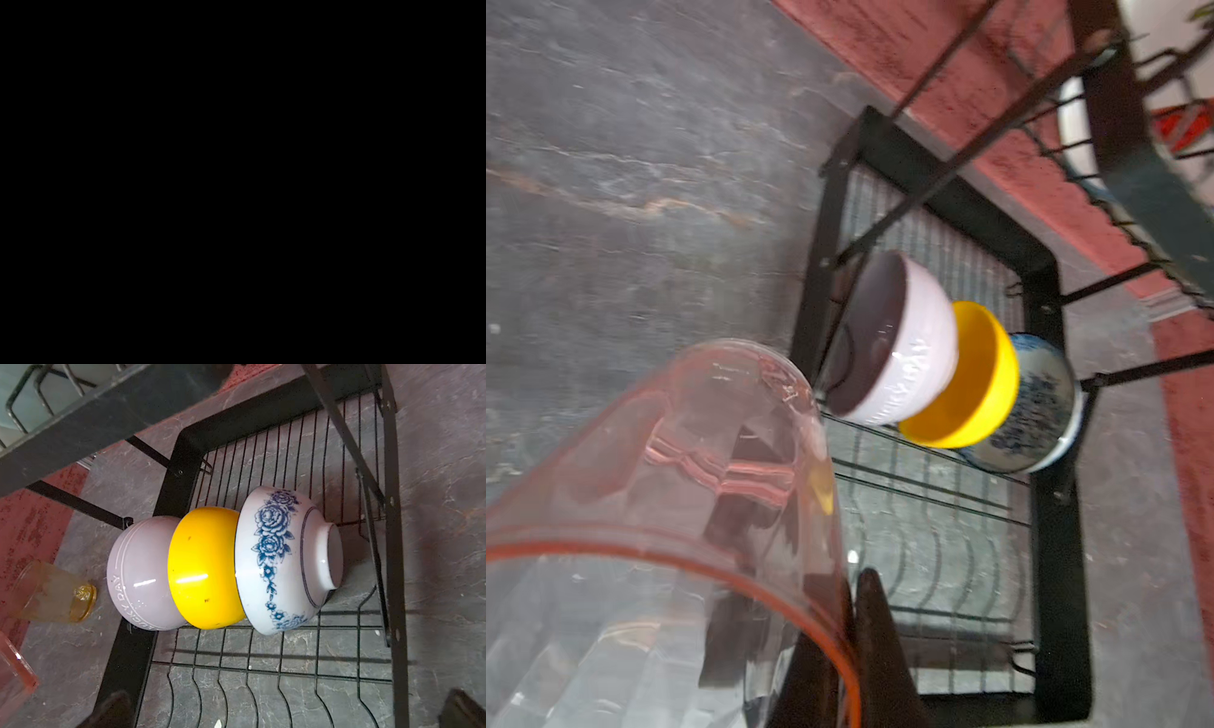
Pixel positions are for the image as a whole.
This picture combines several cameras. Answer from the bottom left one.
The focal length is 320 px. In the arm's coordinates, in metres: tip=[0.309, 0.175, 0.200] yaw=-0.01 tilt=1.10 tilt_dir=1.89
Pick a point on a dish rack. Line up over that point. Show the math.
Dish rack: pixel (276, 398)
Spot straight below the gripper: (419, 722)
Error right in the image ≈ -0.076 m
Error up in the image ≈ 0.310 m
Image right, in the arm's axes = (cos(yaw), sin(yaw)) = (cos(-0.01), sin(-0.01)) = (1.000, -0.010)
Image up, in the arm's axes = (-sin(yaw), cos(yaw)) = (0.010, 1.000)
Move = error right × image right + error up × image up = -0.076 × (1.000, -0.010) + 0.310 × (0.010, 1.000) = (-0.073, 0.311) m
Target = tip + move = (0.309, 0.175) + (-0.073, 0.311) = (0.236, 0.486) m
Length of the move = √((-0.073)² + 0.311²) = 0.319 m
Lined up before moving (within 0.02 m)? 0.319 ≥ 0.02, so no
